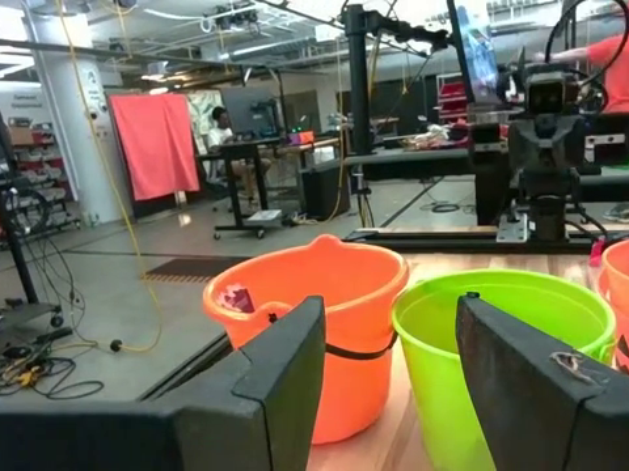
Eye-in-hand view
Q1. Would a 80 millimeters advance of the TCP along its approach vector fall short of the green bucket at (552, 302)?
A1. Yes

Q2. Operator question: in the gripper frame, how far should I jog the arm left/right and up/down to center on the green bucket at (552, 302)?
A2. Right by 147 millimeters / down by 106 millimeters

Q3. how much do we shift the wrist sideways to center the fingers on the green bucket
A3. Right by 147 millimeters

